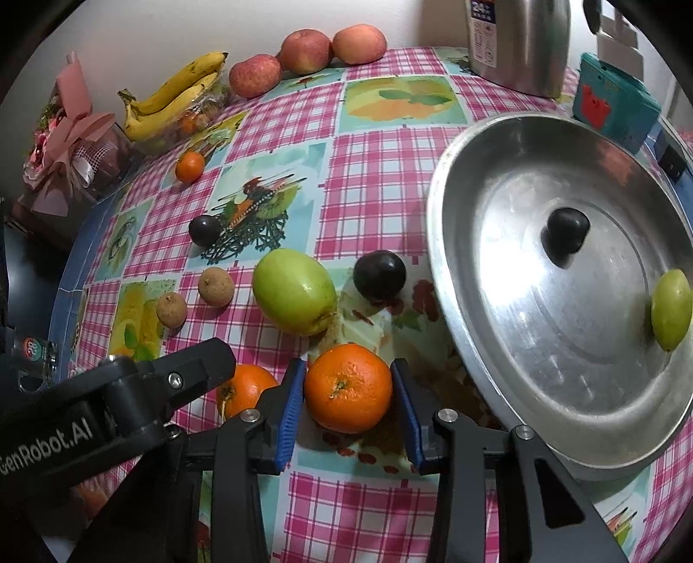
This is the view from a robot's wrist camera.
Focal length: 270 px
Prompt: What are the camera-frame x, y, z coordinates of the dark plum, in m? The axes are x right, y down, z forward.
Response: [0.017, -0.011, 0.127]

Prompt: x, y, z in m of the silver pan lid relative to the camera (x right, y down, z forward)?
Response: [0.089, 0.025, 0.112]

